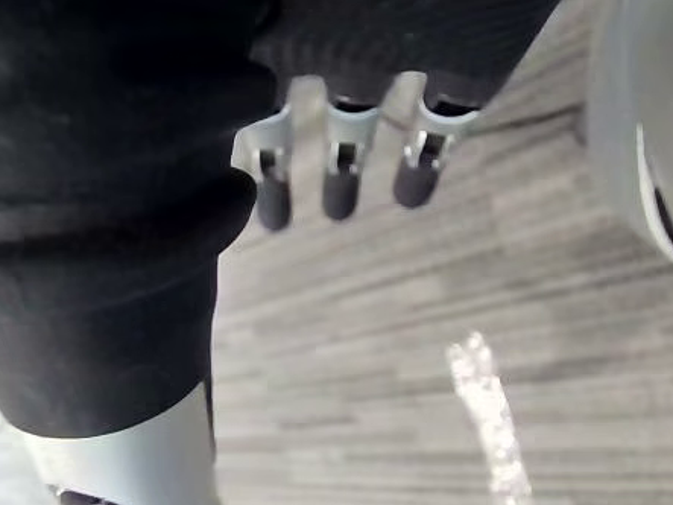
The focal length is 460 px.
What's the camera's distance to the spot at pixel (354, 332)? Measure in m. About 0.71 metres from the camera.
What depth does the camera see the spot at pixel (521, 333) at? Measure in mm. Maybe 585 millimetres.
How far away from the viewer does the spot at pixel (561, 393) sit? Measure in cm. Its depth is about 57 centimetres.
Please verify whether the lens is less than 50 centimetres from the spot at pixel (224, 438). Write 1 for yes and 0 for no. 0
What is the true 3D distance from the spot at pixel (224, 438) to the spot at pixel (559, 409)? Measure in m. 0.62 metres or so.
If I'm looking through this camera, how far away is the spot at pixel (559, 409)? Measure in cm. It's 57 centimetres away.
